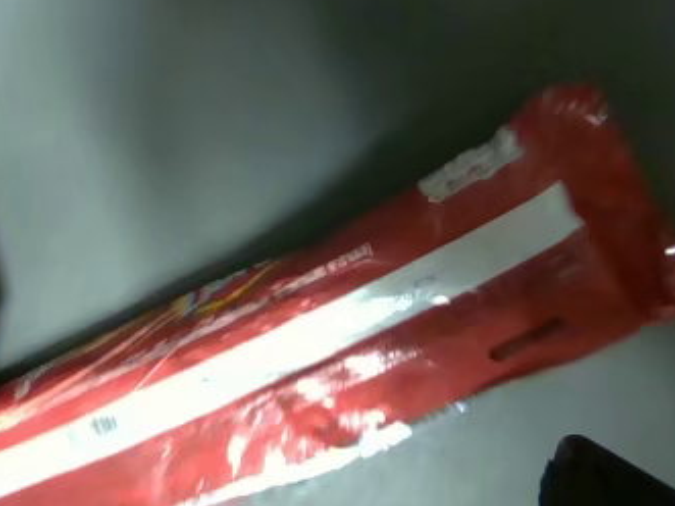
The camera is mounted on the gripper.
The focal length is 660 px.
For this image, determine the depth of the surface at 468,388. 12.8cm
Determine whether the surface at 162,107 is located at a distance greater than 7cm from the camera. Yes
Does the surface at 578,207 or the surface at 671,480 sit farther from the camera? The surface at 671,480
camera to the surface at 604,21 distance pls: 13.5cm
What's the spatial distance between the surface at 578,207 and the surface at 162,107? 8.6cm
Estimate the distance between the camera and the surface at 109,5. 13.8cm
